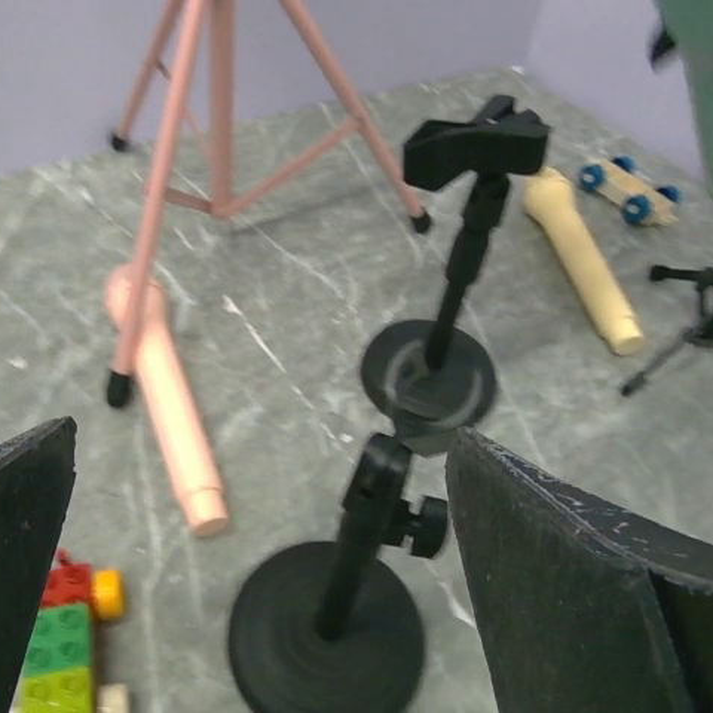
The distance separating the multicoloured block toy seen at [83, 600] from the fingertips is 25.6 cm.
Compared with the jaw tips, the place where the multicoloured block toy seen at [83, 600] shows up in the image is lower.
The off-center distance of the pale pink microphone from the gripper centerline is 8.7 cm to the left.
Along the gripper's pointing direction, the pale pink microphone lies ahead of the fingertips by 20.6 cm.
